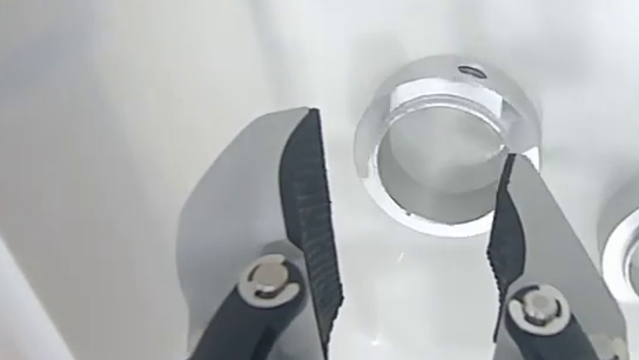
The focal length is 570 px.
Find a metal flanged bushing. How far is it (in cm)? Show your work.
Location: (442, 126)
Edges: (390, 215), (499, 72)
Size in the image = √((499 - 390)² + (215 - 72)²) = 180 px
Physical size ≈ 5.0 cm
Depth = focal length × physical size / size in the image = 570 × 5.0 / 180 = 15.8 cm
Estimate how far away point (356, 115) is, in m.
0.161
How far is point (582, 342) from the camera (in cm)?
8.5
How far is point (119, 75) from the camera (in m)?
0.167
